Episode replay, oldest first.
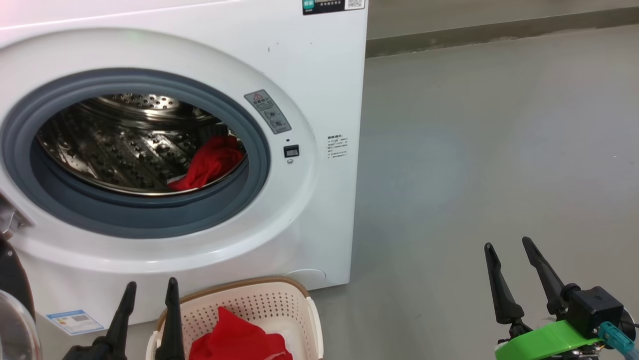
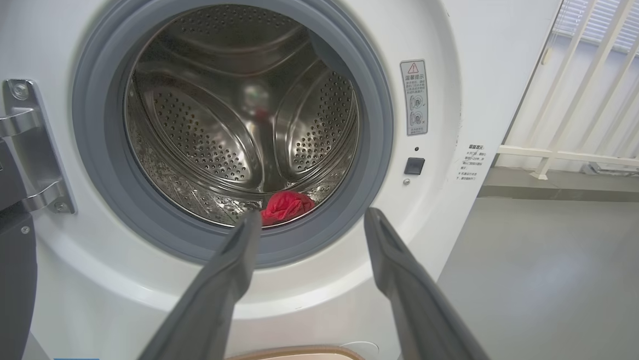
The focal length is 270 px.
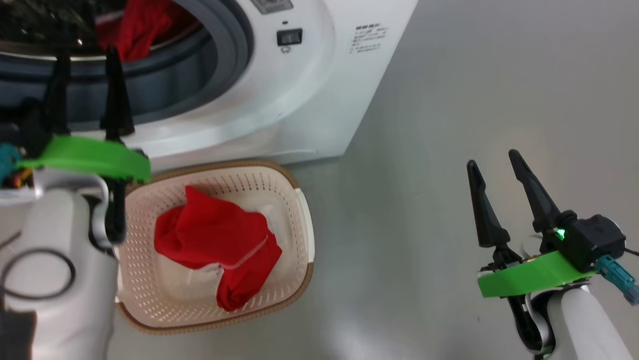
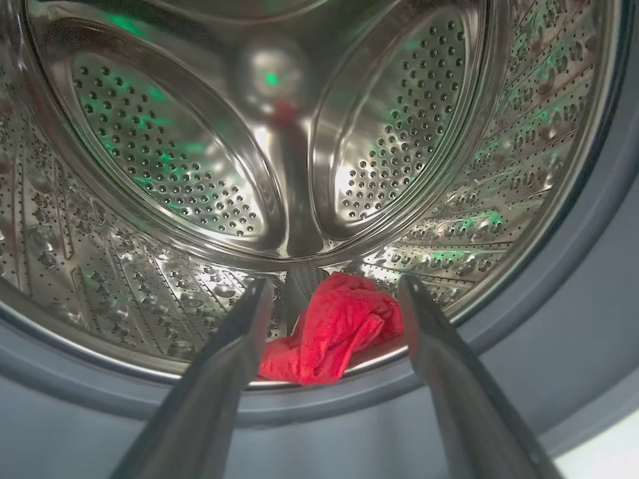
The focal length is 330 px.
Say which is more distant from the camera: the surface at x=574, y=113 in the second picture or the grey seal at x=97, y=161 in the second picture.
the surface at x=574, y=113 in the second picture
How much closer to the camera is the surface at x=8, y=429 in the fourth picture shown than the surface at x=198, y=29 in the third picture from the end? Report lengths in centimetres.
32 cm
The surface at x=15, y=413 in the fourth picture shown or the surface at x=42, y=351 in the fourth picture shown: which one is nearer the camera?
the surface at x=15, y=413 in the fourth picture shown
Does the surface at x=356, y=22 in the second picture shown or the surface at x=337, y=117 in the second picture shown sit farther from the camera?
the surface at x=337, y=117 in the second picture shown
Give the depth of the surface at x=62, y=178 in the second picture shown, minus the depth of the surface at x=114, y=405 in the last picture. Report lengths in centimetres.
7 cm
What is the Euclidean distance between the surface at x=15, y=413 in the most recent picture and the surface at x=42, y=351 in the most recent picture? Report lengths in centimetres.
4 cm
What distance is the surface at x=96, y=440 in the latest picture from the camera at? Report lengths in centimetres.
17 cm
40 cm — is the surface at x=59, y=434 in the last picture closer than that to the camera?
yes
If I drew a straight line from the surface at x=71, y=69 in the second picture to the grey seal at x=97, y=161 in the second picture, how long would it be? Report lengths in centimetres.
9 cm
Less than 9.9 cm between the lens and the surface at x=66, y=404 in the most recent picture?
no
